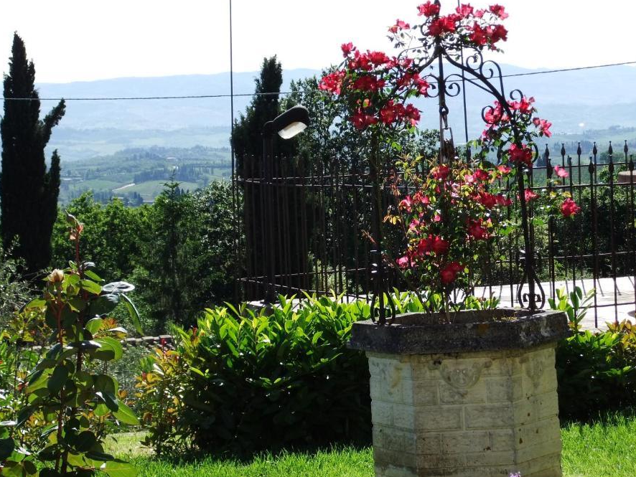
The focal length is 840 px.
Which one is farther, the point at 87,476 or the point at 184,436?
the point at 184,436

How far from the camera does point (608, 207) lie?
23258mm

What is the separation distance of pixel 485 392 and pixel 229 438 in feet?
7.84

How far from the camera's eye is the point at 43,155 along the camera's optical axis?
104 feet

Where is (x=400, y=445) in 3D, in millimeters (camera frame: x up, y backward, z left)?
(-1043, -4207, -417)

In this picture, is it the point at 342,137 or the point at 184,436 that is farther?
the point at 342,137

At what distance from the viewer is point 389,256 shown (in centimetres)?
456

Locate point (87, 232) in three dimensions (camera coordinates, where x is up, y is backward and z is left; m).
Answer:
(0.32, -46.96, 12.96)

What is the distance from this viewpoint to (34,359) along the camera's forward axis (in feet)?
20.3

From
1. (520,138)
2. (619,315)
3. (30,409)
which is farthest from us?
(619,315)

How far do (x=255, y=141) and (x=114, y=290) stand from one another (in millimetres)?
26365

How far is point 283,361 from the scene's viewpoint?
5.98m

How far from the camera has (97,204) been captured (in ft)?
169

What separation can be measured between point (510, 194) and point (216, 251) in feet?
89.7

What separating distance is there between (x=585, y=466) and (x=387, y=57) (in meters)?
2.61

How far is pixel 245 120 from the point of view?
96.8 ft

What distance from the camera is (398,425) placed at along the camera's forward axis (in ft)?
13.8

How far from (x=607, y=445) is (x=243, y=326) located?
2.65m

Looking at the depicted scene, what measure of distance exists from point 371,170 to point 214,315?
2.45 metres

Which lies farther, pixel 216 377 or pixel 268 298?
pixel 268 298

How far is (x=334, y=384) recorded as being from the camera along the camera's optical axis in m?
5.97

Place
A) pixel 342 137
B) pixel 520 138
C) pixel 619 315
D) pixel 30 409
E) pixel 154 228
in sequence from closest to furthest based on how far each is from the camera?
1. pixel 30 409
2. pixel 520 138
3. pixel 619 315
4. pixel 154 228
5. pixel 342 137

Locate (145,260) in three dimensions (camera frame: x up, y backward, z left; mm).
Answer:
(-760, -29538, 6098)
